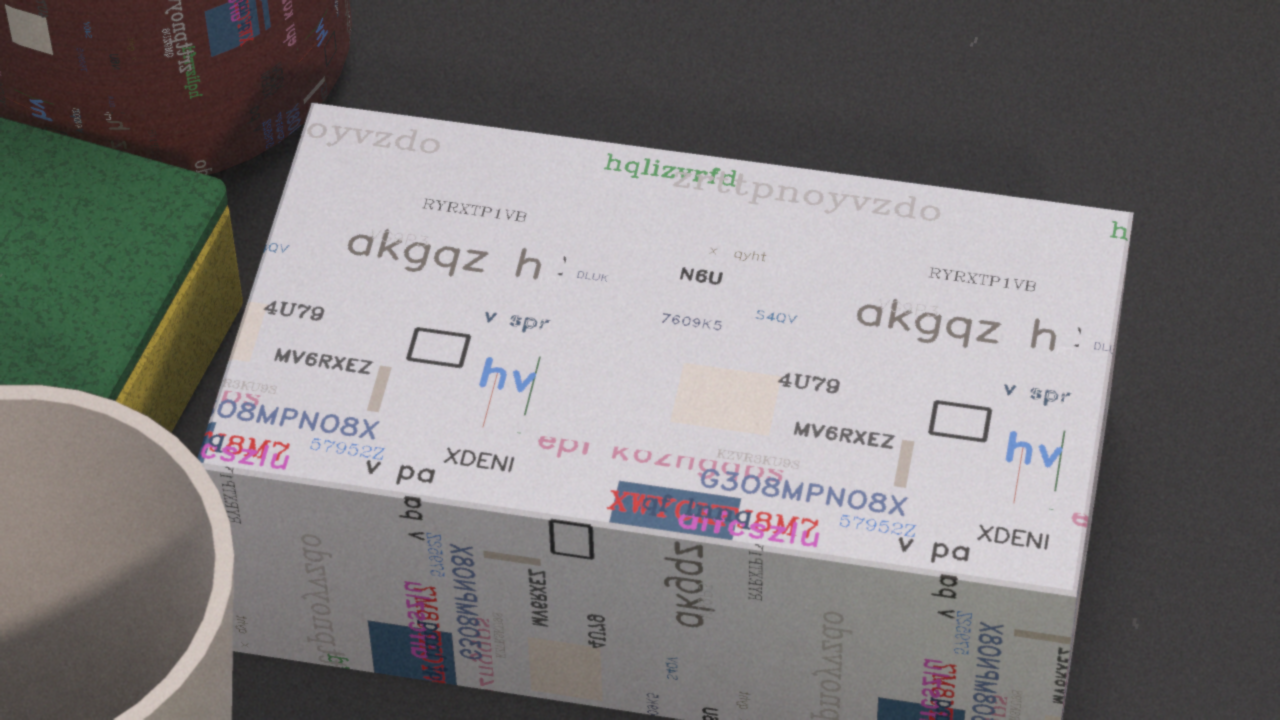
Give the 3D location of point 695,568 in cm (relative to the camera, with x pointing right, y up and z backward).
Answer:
(1.0, -3.8, -72.3)

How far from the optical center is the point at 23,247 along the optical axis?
31.07 inches

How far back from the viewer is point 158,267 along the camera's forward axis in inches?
30.93

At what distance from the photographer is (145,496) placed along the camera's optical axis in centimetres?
68.1

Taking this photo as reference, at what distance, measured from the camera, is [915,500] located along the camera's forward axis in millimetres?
720

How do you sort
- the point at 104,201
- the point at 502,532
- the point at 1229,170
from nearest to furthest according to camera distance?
1. the point at 502,532
2. the point at 104,201
3. the point at 1229,170

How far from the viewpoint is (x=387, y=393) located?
0.74m

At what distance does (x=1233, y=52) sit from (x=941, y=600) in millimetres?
204

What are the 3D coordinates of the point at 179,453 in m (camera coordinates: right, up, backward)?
(-0.078, -0.016, -0.666)

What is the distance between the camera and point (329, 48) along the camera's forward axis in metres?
0.85

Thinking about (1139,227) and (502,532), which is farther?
(1139,227)

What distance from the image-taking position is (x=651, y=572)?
0.73 m

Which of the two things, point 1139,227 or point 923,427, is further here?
point 1139,227

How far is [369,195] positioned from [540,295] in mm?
42

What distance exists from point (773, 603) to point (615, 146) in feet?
0.34

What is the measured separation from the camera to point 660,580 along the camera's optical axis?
728 mm

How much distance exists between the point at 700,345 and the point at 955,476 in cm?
5.6

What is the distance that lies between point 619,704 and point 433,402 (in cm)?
7.4

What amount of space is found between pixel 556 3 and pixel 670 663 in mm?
192

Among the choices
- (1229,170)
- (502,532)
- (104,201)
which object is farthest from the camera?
(1229,170)

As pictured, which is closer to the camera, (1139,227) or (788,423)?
(788,423)

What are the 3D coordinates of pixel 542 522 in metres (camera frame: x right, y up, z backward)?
(-0.018, -0.030, -0.720)

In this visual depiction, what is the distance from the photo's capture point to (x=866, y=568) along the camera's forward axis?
28.04 inches
